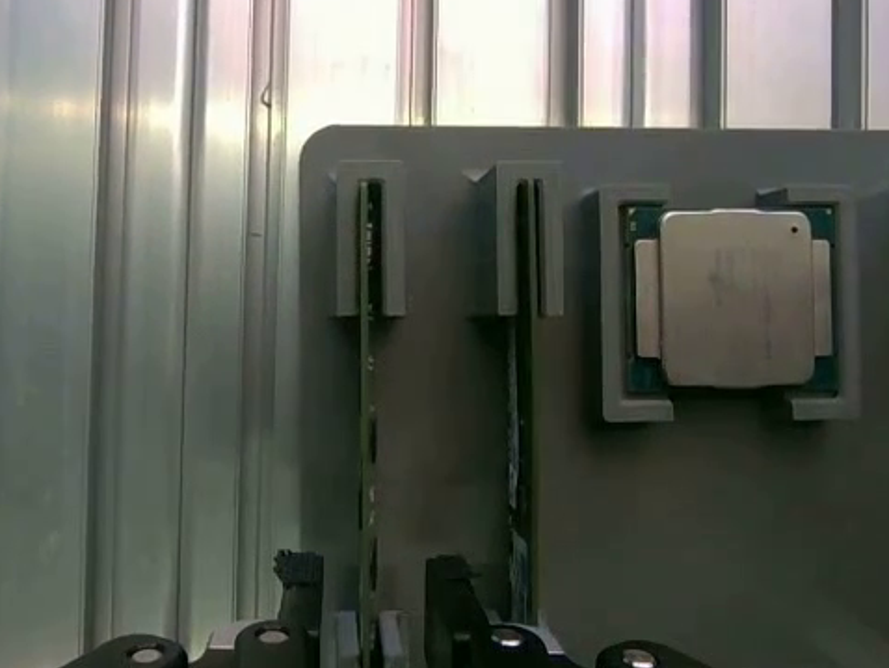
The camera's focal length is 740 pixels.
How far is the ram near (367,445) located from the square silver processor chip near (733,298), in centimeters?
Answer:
9.5 centimeters.
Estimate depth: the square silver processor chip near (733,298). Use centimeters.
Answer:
17.5 centimeters.
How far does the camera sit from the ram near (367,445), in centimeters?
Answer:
17.0 centimeters.
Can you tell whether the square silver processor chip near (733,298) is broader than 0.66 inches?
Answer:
Yes.
